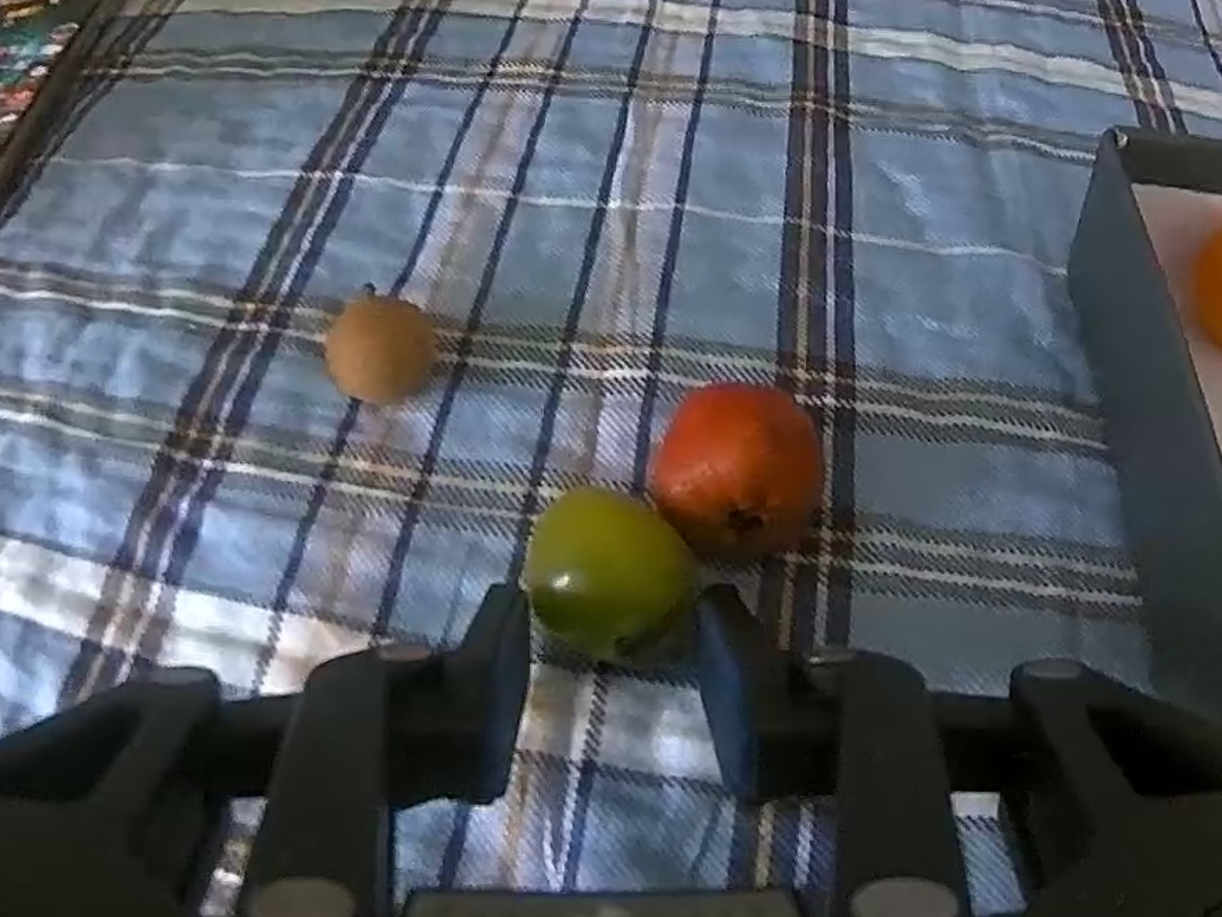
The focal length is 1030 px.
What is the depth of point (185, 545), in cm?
19.5
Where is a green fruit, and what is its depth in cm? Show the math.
Location: (608, 575)
Opposite edges: (542, 513), (662, 633)
Apparent size = sqrt((662 - 542)^2 + (633 - 513)^2) = 170 px
Actual size ≈ 2.9 cm
Depth = focal length * actual size / apparent size = 1030 * 2.9 / 170 = 17.6 cm
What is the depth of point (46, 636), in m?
0.181
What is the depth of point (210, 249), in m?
0.253
